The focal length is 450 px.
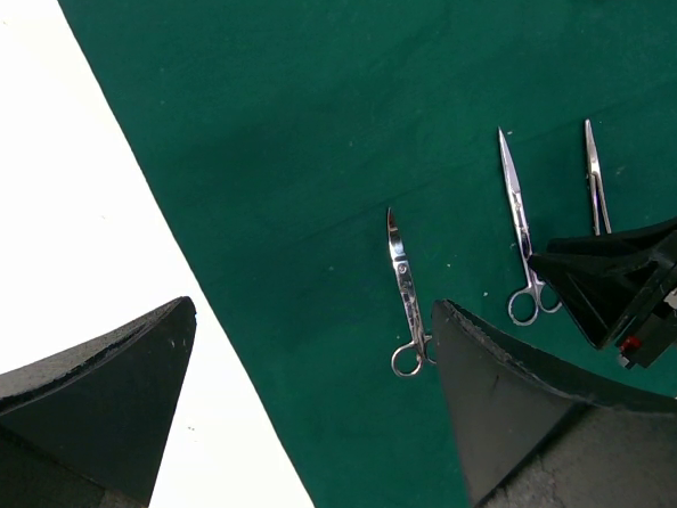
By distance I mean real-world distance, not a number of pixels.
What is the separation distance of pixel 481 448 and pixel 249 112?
238mm

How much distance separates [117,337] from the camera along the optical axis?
0.10 metres

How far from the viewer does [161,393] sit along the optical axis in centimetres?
11.8

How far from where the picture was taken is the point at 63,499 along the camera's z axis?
0.08m

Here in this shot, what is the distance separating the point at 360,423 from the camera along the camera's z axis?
1.124ft

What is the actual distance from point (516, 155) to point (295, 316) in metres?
0.20

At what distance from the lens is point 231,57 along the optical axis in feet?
0.89

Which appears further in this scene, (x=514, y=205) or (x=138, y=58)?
(x=514, y=205)

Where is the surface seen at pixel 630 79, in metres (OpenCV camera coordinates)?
(0.221, -0.132, 0.340)

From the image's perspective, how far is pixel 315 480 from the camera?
1.127ft

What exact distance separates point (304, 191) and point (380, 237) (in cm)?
6.2

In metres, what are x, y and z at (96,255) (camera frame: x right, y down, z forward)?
(-0.151, 0.001, 0.274)

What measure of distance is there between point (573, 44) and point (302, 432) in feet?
1.13

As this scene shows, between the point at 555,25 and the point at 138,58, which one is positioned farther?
the point at 555,25

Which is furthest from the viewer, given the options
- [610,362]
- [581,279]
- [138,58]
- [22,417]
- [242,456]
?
[610,362]

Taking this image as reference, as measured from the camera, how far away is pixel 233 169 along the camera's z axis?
0.28m

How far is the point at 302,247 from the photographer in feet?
1.00

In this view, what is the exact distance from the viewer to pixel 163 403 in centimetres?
12.0

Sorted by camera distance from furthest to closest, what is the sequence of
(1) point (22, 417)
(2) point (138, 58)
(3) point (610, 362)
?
(3) point (610, 362) → (2) point (138, 58) → (1) point (22, 417)

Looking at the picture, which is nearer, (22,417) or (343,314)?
(22,417)

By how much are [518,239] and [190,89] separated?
0.26m

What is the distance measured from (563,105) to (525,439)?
0.32 meters

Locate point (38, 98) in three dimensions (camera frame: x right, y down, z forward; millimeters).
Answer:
(-171, -89, 250)
